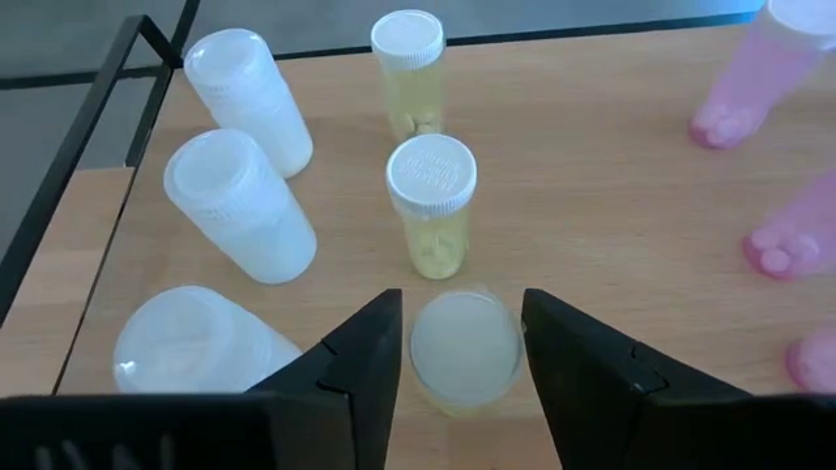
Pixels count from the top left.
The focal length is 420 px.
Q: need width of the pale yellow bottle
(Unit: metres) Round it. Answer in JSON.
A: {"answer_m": 0.03}
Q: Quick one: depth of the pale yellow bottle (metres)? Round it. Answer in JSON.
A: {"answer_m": 0.10}
